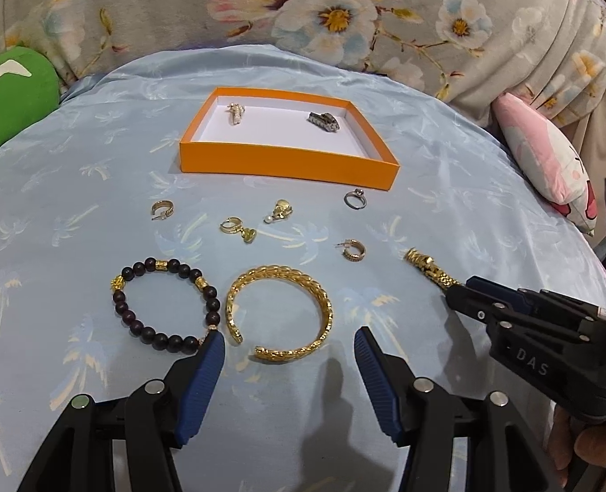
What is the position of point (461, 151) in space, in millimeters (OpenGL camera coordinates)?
(319, 192, -458)

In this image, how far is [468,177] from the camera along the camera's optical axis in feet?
1.212

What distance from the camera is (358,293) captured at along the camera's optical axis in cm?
17.0

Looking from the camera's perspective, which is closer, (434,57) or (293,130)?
(293,130)

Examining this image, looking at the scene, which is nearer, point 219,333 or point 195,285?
point 219,333

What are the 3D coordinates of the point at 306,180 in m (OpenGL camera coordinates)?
(0.003, 0.062, -0.252)

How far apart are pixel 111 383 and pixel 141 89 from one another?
1.593ft

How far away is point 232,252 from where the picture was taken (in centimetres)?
17.4

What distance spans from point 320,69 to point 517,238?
17.12 inches

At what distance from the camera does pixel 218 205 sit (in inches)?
8.03

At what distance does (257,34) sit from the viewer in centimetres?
43.8

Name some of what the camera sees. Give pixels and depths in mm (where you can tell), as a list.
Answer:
- silver ring [355, 199]
- orange tray [288, 163]: 237 mm
- pale blue cloth [65, 248]: 143 mm
- gold bangle [279, 314]
- dark bead bracelet [164, 306]

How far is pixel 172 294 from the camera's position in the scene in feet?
0.468

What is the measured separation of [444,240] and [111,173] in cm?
32.5

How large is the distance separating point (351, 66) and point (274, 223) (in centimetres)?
54.8

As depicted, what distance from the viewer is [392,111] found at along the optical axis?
450 millimetres

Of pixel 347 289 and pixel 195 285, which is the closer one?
pixel 195 285

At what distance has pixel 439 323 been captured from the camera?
16.4 cm
